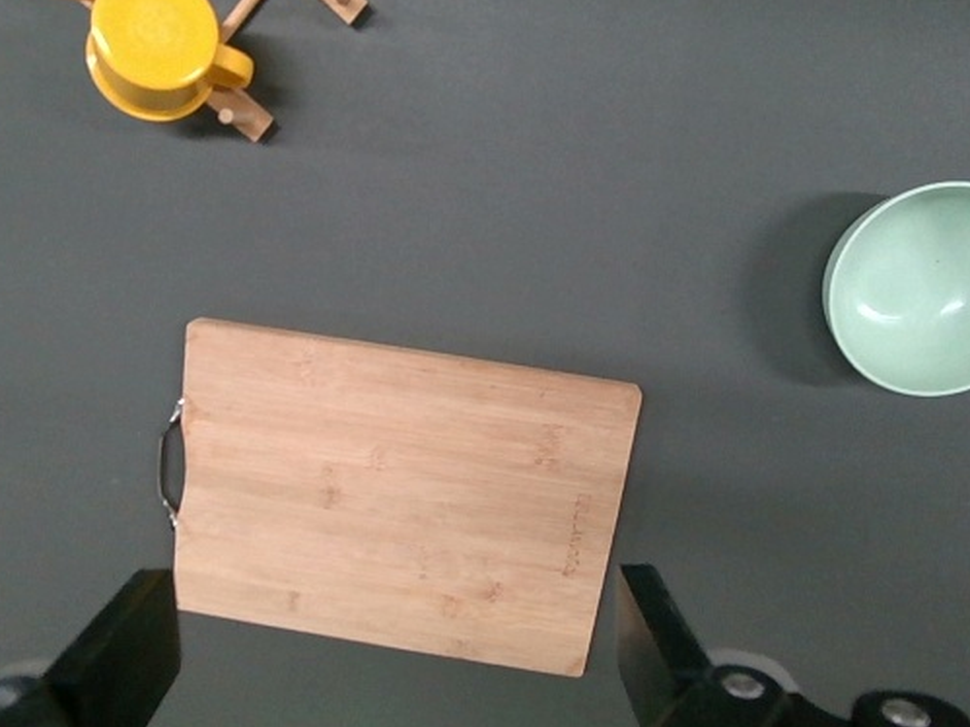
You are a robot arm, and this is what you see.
Input: Is the wooden board near column 383, row 496 too wide to grasp if the fingers open to 60 centimeters? (Y/N)
Output: N
Input: Ignoring horizontal offset, is the green bowl near column 939, row 284 down or up from the wooden board near column 383, row 496 in the frame?
Output: up
Input: Right or left: which way would the green bowl near column 939, row 284 need to move to be horizontally centred in the frame?
Output: left
Input: To put the wooden board near column 383, row 496 where the green bowl near column 939, row 284 is, should it go right or left in the photo?
Output: right
